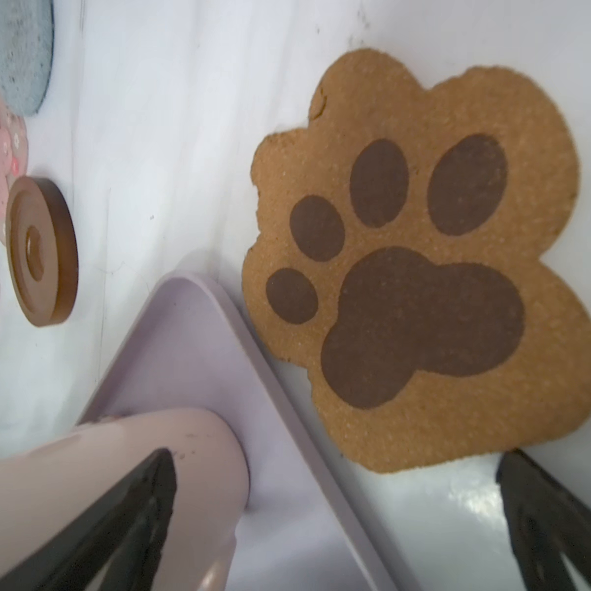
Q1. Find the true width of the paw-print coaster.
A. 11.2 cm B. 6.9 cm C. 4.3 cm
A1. A.

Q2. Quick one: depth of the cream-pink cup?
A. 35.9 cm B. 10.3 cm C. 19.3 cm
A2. B.

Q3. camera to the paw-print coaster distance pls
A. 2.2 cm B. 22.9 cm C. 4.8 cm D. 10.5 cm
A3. D.

